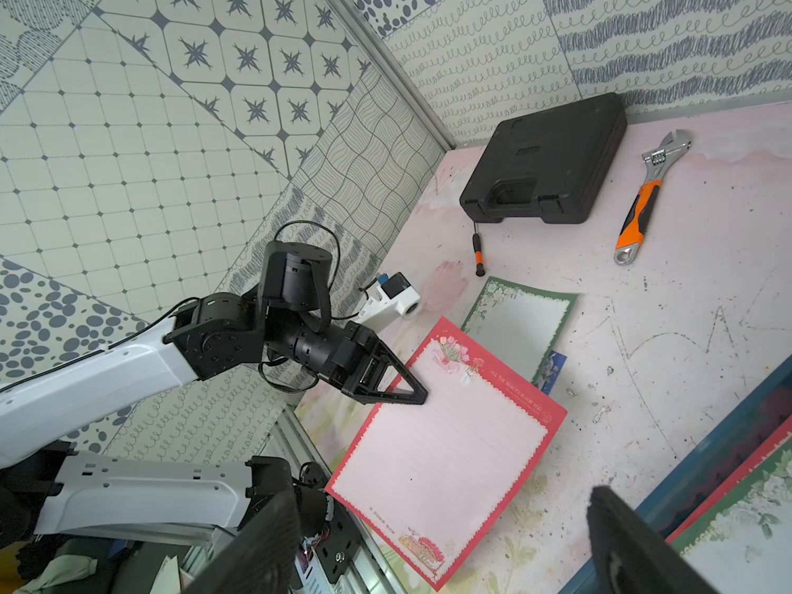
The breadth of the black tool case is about 248 mm.
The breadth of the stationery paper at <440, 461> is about 168 mm.
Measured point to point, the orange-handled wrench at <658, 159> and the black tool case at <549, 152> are 147 mm apart.
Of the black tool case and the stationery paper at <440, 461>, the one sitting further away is the black tool case.
